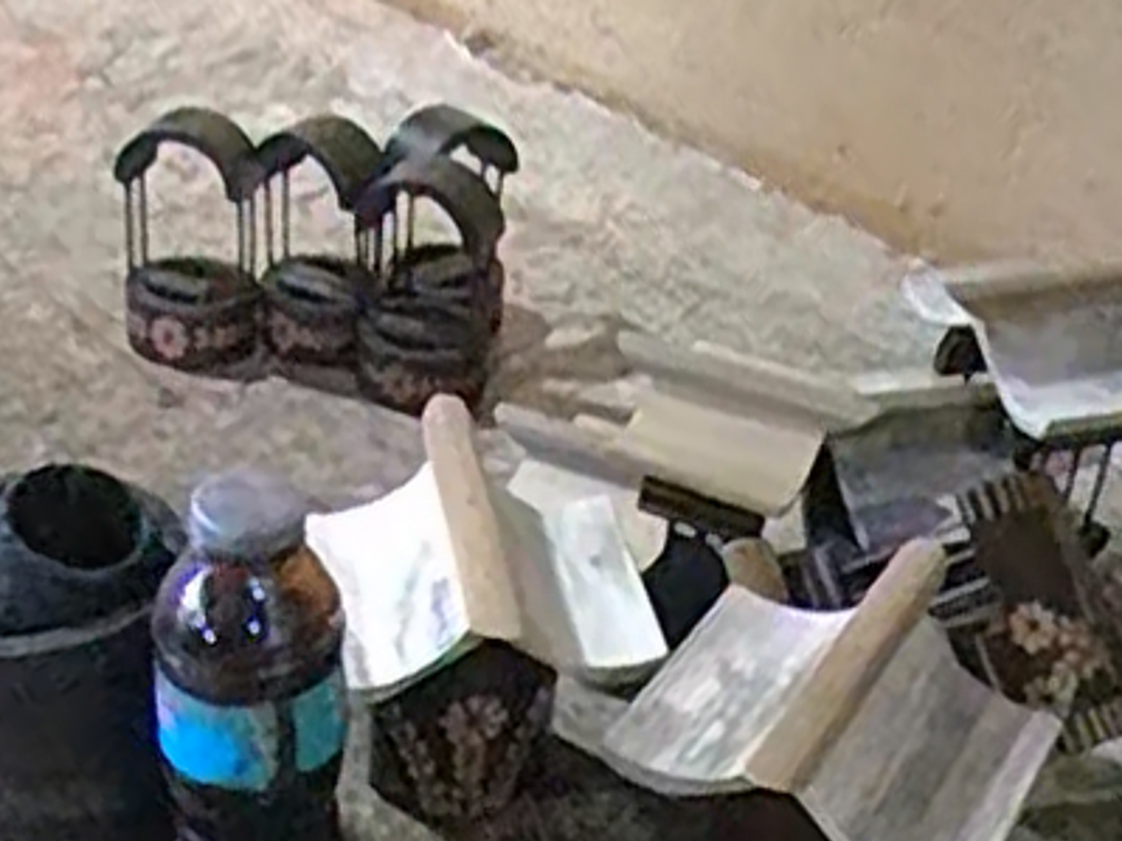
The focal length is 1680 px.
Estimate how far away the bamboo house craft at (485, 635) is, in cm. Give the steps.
Edge pixels: (376, 790), (643, 528)
True size ≈ 13.8 cm
Size in pixels = √((643 − 376)² + (790 − 528)²) = 374 px
Distance from the camera = focal length × true size / size in pixels = 1680 × 13.8 / 374 = 62.0 cm
